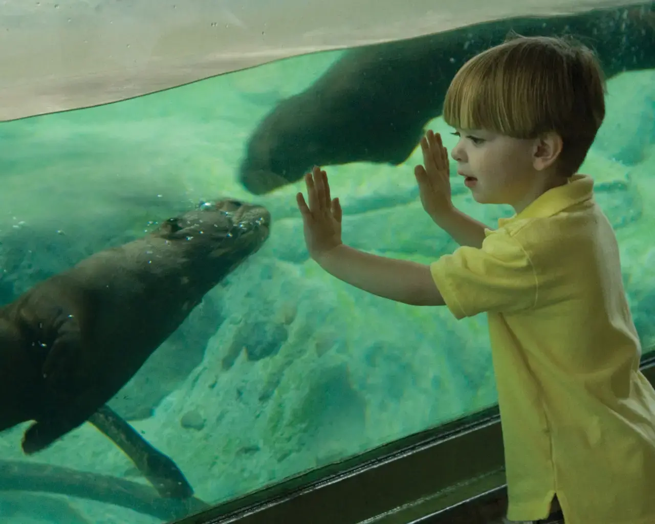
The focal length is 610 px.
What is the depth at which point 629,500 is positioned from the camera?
0.99 m

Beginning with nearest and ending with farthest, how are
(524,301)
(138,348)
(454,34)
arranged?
(524,301) → (138,348) → (454,34)

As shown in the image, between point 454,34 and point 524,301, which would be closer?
point 524,301

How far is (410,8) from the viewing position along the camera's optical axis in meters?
1.84

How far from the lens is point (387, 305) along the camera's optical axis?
2146 mm

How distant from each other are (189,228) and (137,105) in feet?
1.22

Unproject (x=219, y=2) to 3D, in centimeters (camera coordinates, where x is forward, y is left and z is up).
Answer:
(145, 26, 62)

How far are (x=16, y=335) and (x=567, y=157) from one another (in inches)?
50.5

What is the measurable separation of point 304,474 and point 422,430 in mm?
376

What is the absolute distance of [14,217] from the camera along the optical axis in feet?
4.99

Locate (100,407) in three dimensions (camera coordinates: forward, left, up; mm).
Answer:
(1619, 605, -386)

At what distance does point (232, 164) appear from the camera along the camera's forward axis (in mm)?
1850

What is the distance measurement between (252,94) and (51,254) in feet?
2.35

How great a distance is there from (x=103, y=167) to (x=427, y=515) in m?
1.22

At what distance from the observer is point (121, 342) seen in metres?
1.64

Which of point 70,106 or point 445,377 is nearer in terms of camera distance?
point 70,106

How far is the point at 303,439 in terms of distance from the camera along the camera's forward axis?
6.00ft

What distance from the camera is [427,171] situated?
1.21m

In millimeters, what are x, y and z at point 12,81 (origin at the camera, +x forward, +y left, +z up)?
(1313, 680, 389)

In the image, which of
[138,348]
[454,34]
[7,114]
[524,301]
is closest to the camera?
[524,301]

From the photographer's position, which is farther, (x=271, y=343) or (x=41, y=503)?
(x=271, y=343)

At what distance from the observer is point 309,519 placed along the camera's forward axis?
4.95ft

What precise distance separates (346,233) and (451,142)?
555mm
